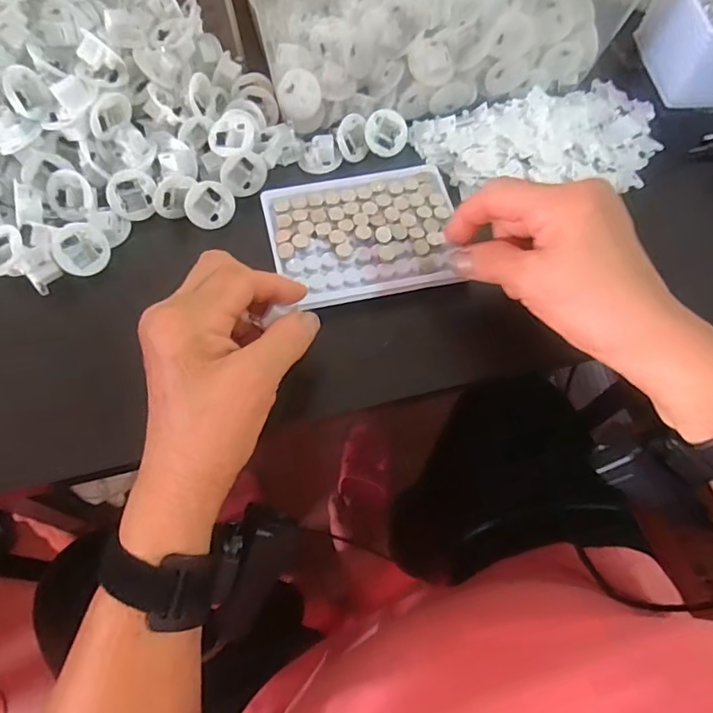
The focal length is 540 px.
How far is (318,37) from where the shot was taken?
0.408 metres

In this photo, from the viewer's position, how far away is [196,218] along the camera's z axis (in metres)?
0.372

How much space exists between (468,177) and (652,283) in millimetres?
173

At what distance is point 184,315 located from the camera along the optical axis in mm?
249

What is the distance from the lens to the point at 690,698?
0.631 feet

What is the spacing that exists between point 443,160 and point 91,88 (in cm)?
25.1

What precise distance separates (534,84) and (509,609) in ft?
1.260

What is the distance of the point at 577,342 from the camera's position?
10.99 inches

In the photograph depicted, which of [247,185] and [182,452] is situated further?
[247,185]

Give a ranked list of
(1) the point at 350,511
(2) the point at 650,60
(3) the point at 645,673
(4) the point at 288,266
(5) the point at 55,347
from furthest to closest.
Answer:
(1) the point at 350,511
(2) the point at 650,60
(5) the point at 55,347
(4) the point at 288,266
(3) the point at 645,673

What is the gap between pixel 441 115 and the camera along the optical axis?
427 mm

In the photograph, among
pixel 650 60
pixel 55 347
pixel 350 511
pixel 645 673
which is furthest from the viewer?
pixel 350 511

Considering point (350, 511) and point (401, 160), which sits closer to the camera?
point (401, 160)

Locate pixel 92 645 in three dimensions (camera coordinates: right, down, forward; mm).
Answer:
(-120, 132, 245)

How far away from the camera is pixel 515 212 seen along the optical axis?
0.282 metres

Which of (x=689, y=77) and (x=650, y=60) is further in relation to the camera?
(x=650, y=60)

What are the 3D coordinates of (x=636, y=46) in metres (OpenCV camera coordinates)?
(0.249, -0.275, 0.476)

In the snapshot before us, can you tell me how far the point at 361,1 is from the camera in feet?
1.375

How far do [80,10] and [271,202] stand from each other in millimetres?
190

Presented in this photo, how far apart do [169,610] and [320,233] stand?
0.787ft

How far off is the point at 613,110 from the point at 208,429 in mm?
416

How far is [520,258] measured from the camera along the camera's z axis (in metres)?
0.280

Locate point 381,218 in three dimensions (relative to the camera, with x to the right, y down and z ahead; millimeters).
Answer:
(17, -95, 369)
